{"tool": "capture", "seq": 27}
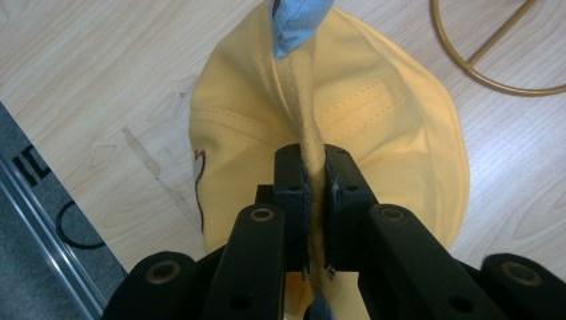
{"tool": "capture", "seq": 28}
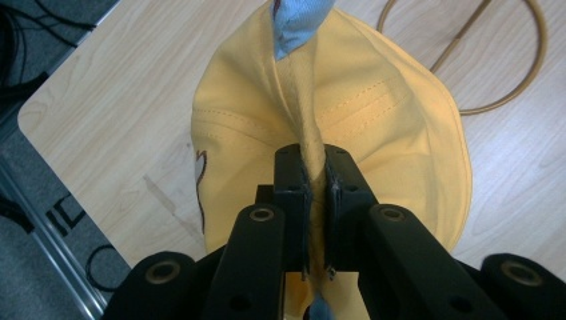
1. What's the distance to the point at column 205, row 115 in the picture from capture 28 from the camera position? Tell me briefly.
15.0 centimetres or so.
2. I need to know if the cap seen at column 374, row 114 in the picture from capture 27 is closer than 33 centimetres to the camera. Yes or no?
Yes.
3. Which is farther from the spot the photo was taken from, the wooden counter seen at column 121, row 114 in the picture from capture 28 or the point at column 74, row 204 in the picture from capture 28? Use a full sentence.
The point at column 74, row 204 in the picture from capture 28 is deeper.
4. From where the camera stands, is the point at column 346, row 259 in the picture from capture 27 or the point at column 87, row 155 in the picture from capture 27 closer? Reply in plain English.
The point at column 346, row 259 in the picture from capture 27, by the look of it.
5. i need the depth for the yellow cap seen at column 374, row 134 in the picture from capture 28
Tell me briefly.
That's 13.6 centimetres.
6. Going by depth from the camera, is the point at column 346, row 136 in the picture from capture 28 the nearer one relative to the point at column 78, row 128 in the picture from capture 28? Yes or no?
Yes.
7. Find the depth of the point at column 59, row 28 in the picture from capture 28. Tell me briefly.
Approximately 111.8 centimetres.
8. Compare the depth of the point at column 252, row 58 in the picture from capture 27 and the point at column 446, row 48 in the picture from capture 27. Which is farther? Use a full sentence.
It would be the point at column 446, row 48 in the picture from capture 27.
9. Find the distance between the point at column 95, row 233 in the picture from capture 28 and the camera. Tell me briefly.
It's roughly 99.9 centimetres from the lens.
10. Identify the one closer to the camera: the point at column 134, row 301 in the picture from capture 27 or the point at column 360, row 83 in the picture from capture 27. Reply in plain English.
The point at column 134, row 301 in the picture from capture 27, I think.
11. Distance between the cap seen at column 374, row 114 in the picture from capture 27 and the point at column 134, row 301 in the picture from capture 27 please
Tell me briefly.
It's about 12.0 centimetres.
